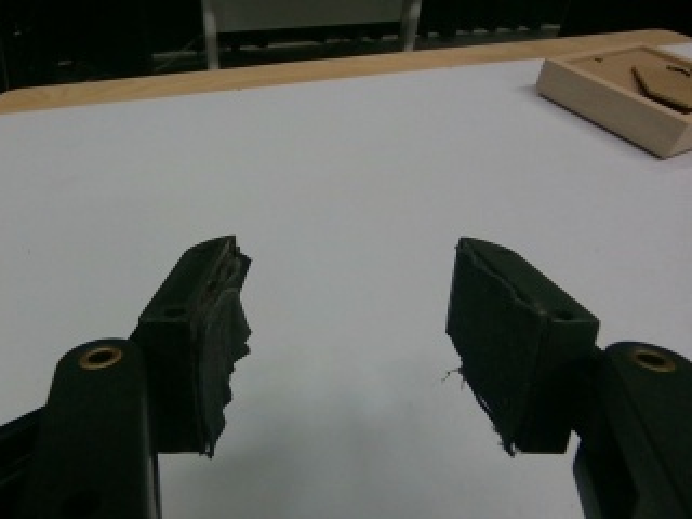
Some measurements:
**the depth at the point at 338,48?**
around 77.4 inches

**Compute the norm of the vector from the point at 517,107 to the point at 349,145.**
around 6.3 inches

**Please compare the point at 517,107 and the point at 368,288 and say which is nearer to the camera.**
the point at 368,288

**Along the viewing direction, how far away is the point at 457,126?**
around 14.1 inches

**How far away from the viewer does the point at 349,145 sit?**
around 12.7 inches

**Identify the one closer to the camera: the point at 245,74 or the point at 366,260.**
the point at 366,260

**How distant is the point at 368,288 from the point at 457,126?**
around 7.5 inches

